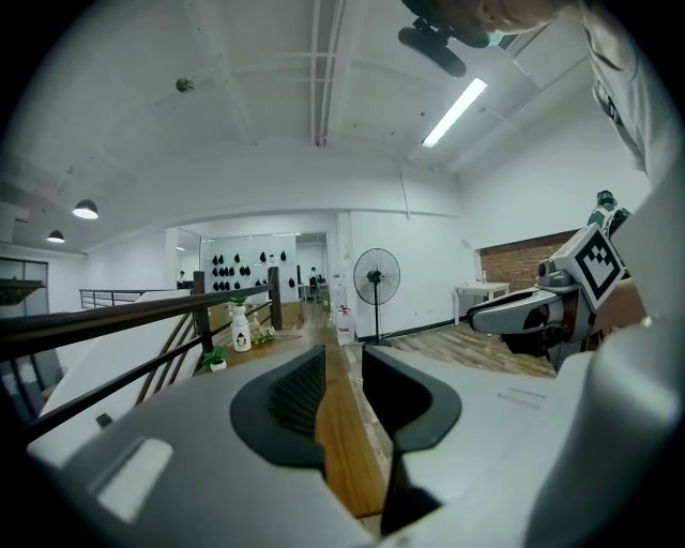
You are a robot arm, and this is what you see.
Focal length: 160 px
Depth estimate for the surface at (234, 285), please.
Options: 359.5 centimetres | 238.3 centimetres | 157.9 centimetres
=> 359.5 centimetres
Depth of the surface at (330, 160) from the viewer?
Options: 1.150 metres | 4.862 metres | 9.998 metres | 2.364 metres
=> 2.364 metres
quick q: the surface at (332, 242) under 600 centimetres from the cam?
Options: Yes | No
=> Yes
